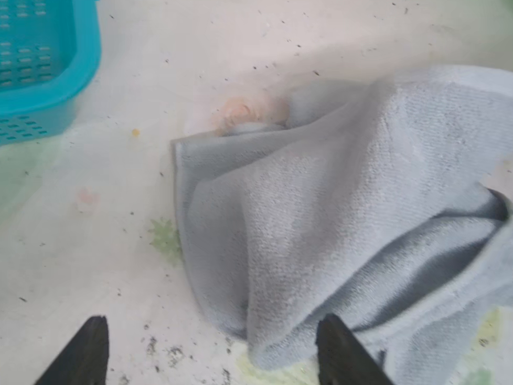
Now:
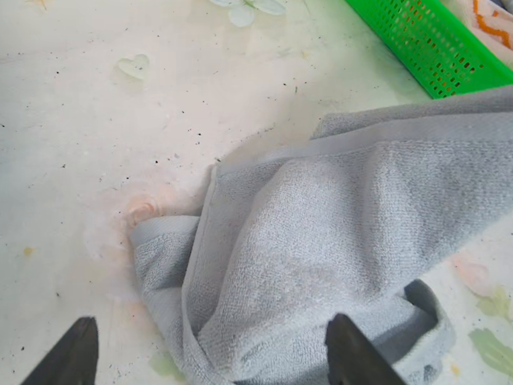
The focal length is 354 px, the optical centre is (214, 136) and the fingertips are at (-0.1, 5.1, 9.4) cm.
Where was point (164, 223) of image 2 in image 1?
[251, 129]
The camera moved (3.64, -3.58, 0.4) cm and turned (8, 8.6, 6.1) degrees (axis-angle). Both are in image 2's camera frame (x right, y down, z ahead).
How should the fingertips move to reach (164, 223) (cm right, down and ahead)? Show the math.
In image 1: (251, 129)
Lens distortion: small, but non-square pixels can throw off triangulation
Estimated depth ≈ 27.7 cm
Right of the camera ≈ -3.9 cm
Down from the camera ≈ 6.3 cm
From the fingertips = (right, down, depth) - fingertips = (-3.9, 6.3, 27.7) - (-0.1, 5.1, 9.4) = (-3.8, 1.2, 18.3) cm
Is that point where the fingertips would close? no
